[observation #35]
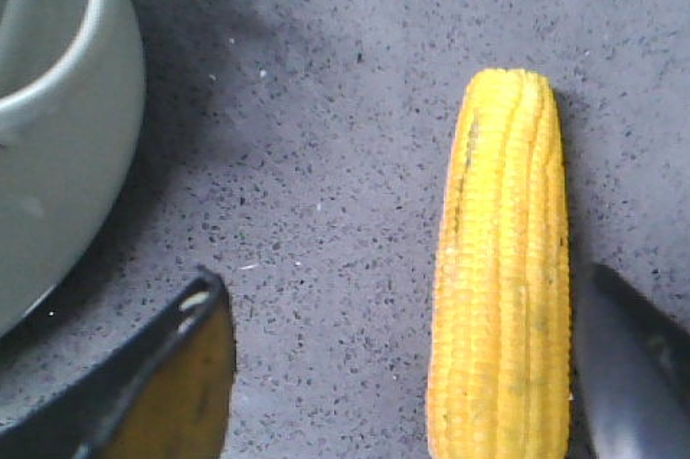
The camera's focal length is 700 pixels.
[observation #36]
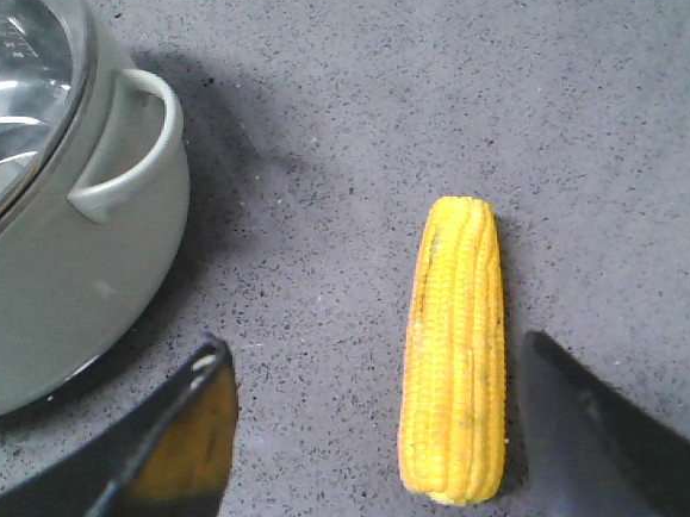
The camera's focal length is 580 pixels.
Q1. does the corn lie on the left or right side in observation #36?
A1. right

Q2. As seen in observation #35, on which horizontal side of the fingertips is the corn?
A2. right

